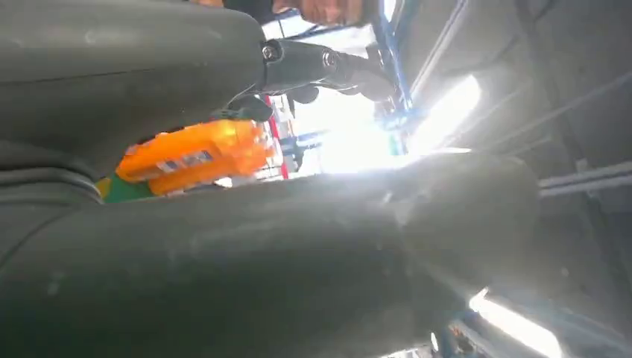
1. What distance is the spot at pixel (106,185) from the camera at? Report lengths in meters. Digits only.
0.487
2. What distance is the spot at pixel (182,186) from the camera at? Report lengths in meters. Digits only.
0.577
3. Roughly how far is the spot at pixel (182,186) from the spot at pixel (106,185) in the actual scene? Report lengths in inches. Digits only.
4.7
